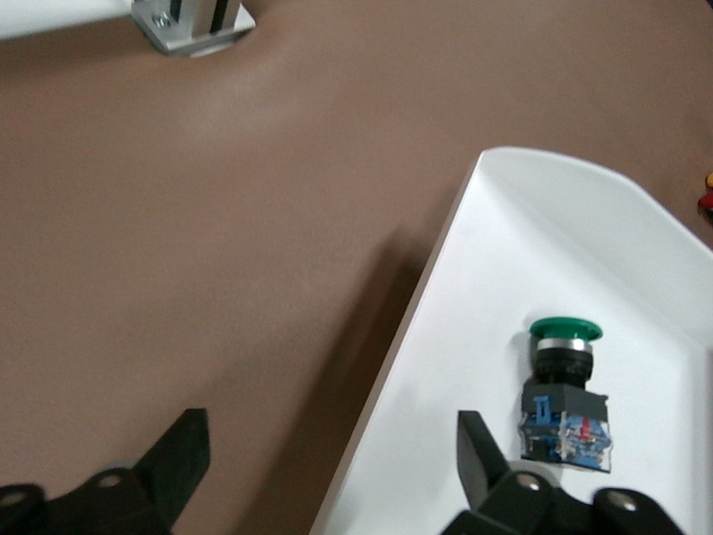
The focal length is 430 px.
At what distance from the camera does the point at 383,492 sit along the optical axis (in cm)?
18.6

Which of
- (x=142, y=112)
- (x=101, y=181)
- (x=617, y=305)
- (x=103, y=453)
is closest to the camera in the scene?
(x=103, y=453)

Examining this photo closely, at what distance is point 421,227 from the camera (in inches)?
14.00

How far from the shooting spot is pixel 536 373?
0.247 metres

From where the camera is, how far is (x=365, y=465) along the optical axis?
186mm

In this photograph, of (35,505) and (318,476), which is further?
(318,476)

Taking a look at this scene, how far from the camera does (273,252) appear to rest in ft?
0.940

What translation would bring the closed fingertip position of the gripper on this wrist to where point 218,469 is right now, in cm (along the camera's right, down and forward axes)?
(-6.5, 4.3, 6.5)

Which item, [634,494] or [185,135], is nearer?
[634,494]

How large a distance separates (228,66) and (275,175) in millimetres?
94

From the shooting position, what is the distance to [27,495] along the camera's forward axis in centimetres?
10.0

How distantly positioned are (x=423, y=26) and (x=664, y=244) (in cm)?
32.5

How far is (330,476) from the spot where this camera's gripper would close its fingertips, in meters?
0.109

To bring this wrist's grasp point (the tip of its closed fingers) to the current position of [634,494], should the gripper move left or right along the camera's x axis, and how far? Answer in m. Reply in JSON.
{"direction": "right", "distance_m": 0.073}

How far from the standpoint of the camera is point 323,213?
31.5cm

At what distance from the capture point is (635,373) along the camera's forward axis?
29.5 centimetres

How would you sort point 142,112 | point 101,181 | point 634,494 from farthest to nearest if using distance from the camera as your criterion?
point 142,112 → point 101,181 → point 634,494

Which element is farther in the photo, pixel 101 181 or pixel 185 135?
pixel 185 135

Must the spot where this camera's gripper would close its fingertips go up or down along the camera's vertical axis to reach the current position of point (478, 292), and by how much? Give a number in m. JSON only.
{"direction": "up", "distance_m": 0.050}

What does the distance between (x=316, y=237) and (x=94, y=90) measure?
166 mm

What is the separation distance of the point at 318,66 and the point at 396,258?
0.177 m

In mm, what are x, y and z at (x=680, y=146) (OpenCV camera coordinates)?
(501, -197, 669)

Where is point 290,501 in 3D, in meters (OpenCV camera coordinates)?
(-0.039, 0.128, 0.241)

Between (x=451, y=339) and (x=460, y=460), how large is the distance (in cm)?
9.7

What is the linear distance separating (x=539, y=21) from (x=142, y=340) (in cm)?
63.9

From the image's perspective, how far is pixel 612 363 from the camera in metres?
0.288

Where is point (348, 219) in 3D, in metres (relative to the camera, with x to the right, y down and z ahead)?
(-0.009, -0.040, 0.324)
